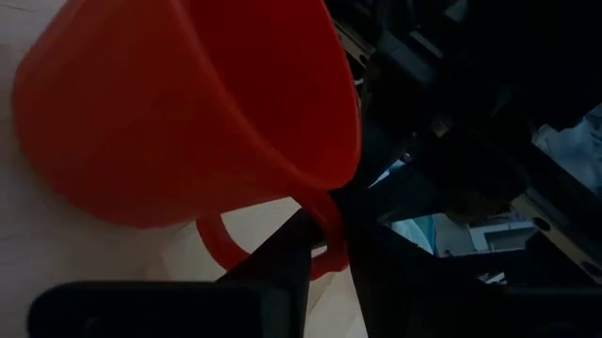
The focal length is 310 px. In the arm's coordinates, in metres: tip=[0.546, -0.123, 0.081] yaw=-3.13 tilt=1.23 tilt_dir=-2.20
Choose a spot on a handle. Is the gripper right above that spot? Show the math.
Handle: pixel (227, 253)
Going straight down, the gripper lands at: (227, 244)
Offset right in the image ≈ -0.001 m
Offset up in the image ≈ -0.004 m
Image right, in the arm's axes = (cos(yaw), sin(yaw)) = (cos(-3.13), sin(-3.13)) = (-1.000, -0.012)
Image up, in the arm's axes = (-sin(yaw), cos(yaw)) = (0.012, -1.000)
Move = offset right * image right + offset up * image up = -0.001 * (-1.000, -0.012) + (-0.004) * (0.012, -1.000) = (0.001, 0.004) m
Target = tip + move = (0.546, -0.123) + (0.001, 0.004) = (0.547, -0.119) m
Length of the move = sqrt(0.001^2 + 0.004^2) = 0.004 m
Lined up (within 0.02 m)? 0.004 < 0.02, so yes
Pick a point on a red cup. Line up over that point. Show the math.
Red cup: pixel (186, 121)
Going straight down, the gripper lands at: (227, 244)
Offset right in the image ≈ -0.064 m
Offset up in the image ≈ 0.005 m
Image right, in the arm's axes = (cos(yaw), sin(yaw)) = (cos(-3.13), sin(-3.13)) = (-1.000, -0.012)
Image up, in the arm's axes = (-sin(yaw), cos(yaw)) = (0.012, -1.000)
Move = offset right * image right + offset up * image up = -0.064 * (-1.000, -0.012) + 0.005 * (0.012, -1.000) = (0.064, -0.004) m
Target = tip + move = (0.546, -0.123) + (0.064, -0.004) = (0.610, -0.127) m
Length of the move = sqrt(0.064^2 + (-0.004)^2) = 0.064 m
Lined up before the move (within 0.02 m)? 0.064 >= 0.02, so no
